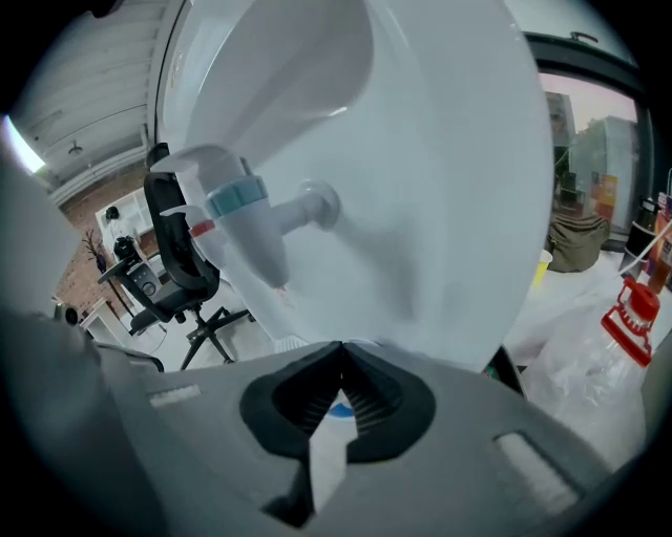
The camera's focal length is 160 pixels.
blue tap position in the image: (252, 205)
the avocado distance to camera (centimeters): not found
